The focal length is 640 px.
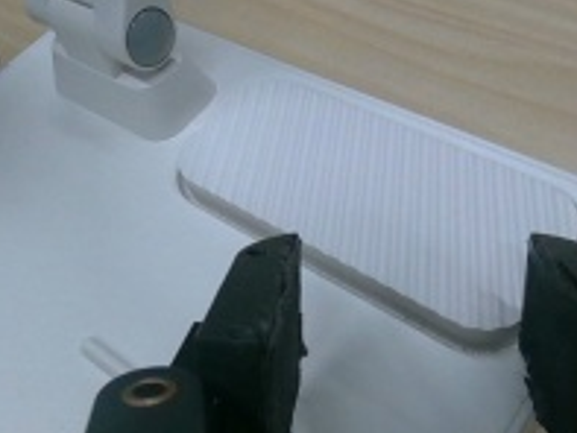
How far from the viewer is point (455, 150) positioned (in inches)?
5.22

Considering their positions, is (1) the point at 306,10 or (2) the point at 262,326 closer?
(2) the point at 262,326

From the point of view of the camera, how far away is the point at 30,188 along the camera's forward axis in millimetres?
161

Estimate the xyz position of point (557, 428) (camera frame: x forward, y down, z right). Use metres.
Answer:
(0.077, 0.027, 0.034)

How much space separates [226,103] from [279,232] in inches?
1.84

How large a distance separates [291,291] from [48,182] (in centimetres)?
9.7

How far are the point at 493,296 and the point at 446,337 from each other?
0.011m

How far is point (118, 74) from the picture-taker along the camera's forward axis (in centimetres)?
15.8

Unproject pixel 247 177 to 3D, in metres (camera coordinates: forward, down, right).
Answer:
(0.141, -0.008, -0.008)

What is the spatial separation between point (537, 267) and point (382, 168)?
0.056m

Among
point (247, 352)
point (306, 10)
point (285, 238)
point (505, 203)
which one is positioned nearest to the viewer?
point (247, 352)

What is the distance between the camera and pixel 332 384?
0.110 m

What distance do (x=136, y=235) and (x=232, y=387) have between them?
79 millimetres

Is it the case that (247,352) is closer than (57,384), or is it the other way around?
(247,352)

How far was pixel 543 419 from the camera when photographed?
0.084 meters

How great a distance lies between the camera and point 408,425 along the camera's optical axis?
0.339 feet

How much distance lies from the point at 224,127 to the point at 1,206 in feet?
0.185

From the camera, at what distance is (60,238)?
0.487 ft

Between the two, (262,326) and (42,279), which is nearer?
(262,326)

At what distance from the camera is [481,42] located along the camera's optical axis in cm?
18.3

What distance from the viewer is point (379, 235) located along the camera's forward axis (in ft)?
0.402

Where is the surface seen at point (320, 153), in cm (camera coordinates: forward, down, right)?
(14.1, -1.4, 0.8)

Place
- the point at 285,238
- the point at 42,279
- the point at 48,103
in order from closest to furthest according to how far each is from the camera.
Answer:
the point at 285,238, the point at 42,279, the point at 48,103
